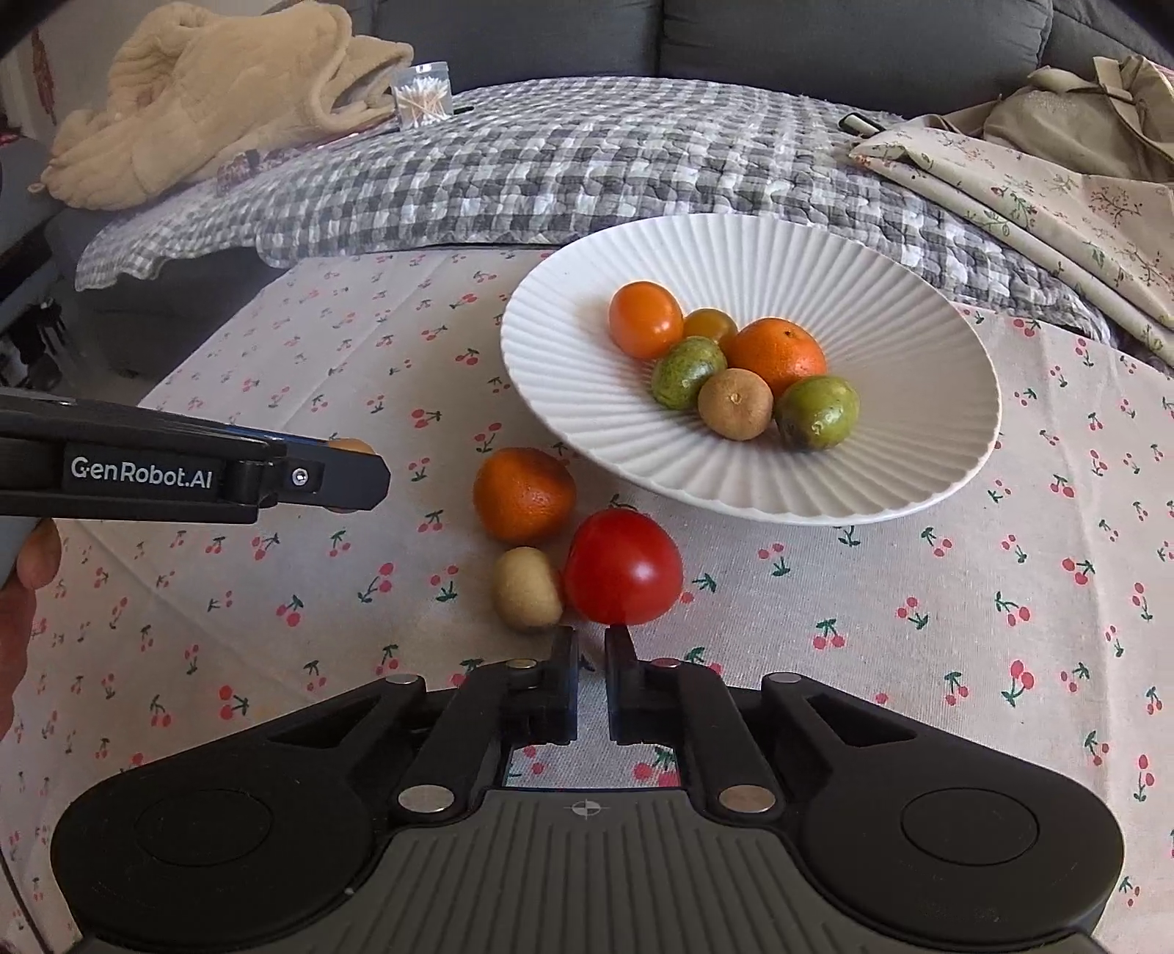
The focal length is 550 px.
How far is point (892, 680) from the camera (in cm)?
15.2
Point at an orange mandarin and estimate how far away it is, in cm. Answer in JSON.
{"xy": [523, 494], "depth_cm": 18.5}
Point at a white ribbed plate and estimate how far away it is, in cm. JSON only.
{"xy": [918, 412], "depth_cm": 19.4}
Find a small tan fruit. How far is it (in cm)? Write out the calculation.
Position in the image: (527, 589)
Opposite edges: (516, 548), (534, 629)
Apparent size = sqrt((534 - 516)^2 + (629 - 548)^2) = 83 px
Real size: about 2.8 cm
Distance = focal length * real size / apparent size = 550 * 2.8 / 83 = 18.6 cm
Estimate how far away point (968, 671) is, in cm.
14.7
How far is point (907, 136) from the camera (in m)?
0.325
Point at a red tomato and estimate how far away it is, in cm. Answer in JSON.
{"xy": [624, 567], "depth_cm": 16.2}
